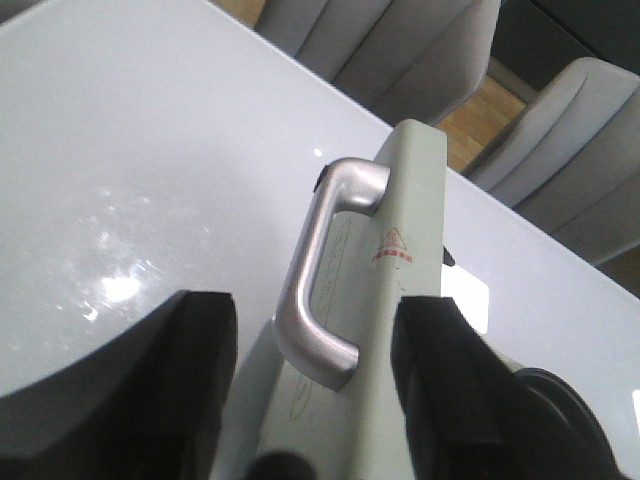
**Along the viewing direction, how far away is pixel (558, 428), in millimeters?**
Around 74 mm.

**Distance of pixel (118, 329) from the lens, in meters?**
The camera is 0.393 m from pixel (118, 329).

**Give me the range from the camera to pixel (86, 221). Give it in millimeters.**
The camera is 429 mm from pixel (86, 221).

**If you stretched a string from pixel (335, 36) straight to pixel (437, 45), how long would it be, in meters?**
~0.235 m

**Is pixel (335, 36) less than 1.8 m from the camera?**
yes

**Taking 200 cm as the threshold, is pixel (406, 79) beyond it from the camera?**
no

